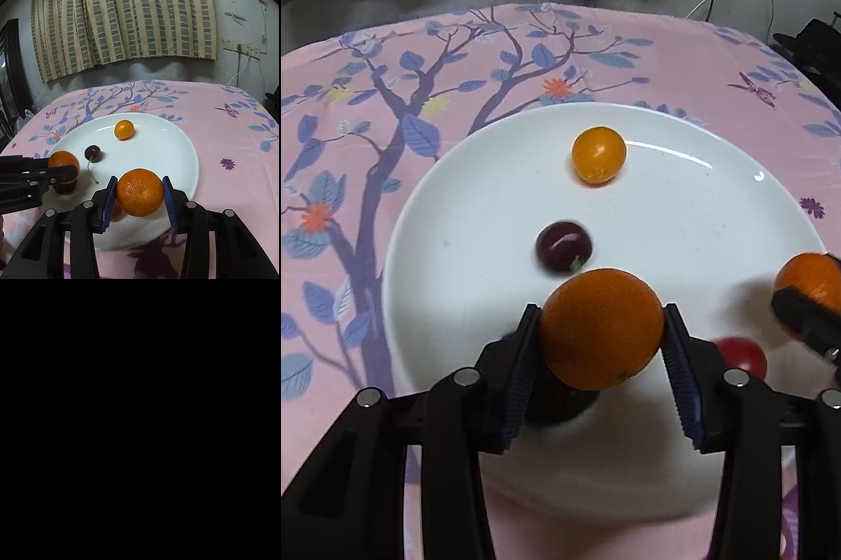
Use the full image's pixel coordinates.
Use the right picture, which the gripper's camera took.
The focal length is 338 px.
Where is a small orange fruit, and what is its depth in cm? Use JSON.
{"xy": [599, 155], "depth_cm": 20.5}
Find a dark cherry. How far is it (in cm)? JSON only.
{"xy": [564, 248], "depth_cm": 16.5}
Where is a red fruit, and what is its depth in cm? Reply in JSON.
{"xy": [743, 355], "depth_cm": 13.9}
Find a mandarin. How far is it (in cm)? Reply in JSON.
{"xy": [601, 328], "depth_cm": 9.9}
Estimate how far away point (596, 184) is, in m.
0.22
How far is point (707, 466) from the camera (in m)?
0.12
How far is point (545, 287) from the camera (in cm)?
17.5
